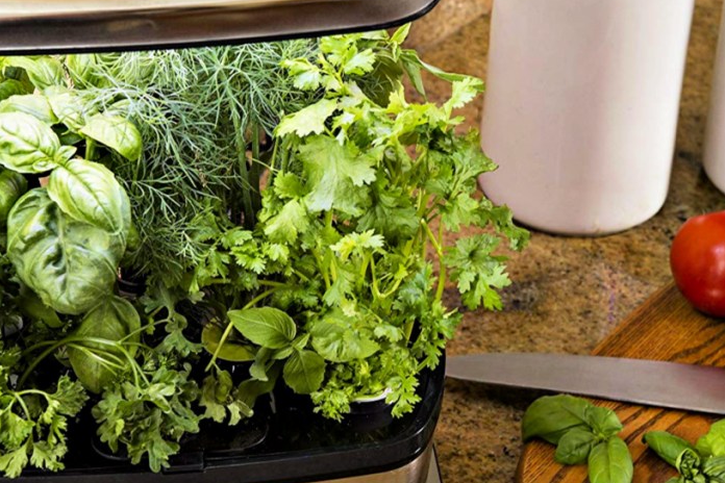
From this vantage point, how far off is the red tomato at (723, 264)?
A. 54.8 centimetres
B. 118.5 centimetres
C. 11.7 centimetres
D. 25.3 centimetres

B.

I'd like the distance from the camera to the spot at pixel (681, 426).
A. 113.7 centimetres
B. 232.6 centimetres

A.

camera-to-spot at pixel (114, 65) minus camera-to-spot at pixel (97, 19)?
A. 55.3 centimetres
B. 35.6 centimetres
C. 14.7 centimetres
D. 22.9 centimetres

C.

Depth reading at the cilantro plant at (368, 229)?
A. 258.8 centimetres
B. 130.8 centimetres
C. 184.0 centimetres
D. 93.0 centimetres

D.

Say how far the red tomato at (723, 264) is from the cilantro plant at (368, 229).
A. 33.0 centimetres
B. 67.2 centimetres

A.

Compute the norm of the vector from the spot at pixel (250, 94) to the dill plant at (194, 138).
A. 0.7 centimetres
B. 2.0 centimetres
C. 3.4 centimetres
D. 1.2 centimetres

C.

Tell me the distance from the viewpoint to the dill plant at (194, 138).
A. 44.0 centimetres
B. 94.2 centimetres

B.

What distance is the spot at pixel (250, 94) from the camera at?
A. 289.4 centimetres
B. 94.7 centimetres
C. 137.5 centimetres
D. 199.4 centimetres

B.

